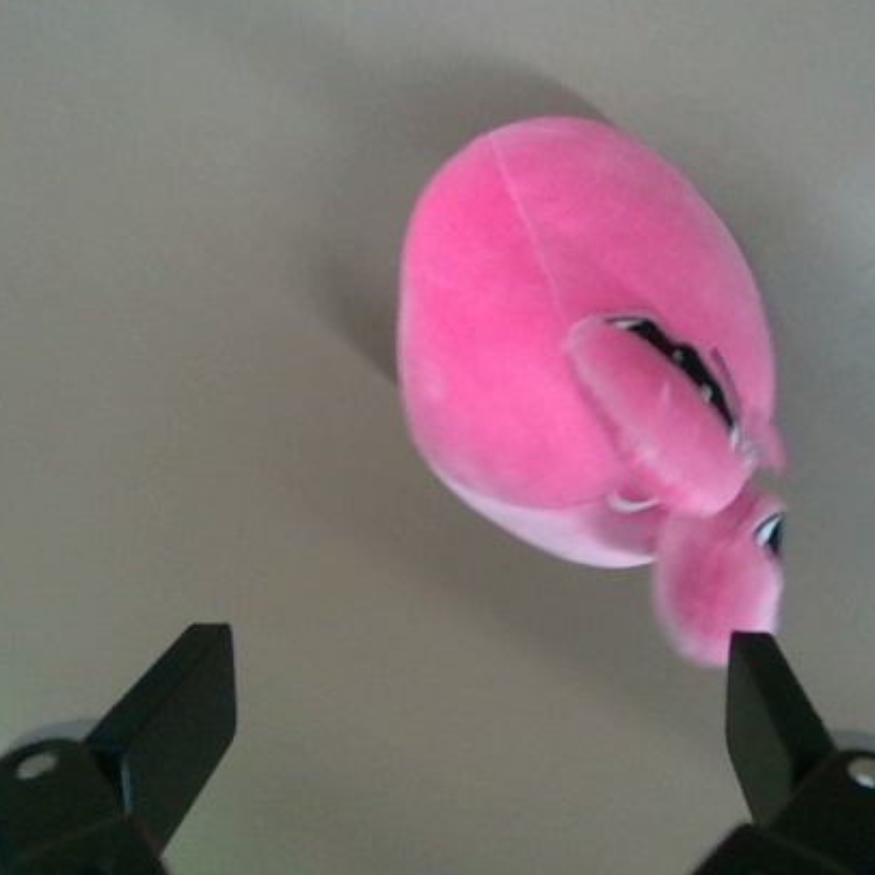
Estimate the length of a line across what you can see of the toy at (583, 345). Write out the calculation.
Physical size ~ 16.1 cm
Endpoints: (560, 116), (606, 565)
Apparent size = sqrt((606 - 560)**2 + (565 - 116)**2) = 451 px
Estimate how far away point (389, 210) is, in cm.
37.8
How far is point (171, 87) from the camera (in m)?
0.358
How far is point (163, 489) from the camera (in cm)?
44.0
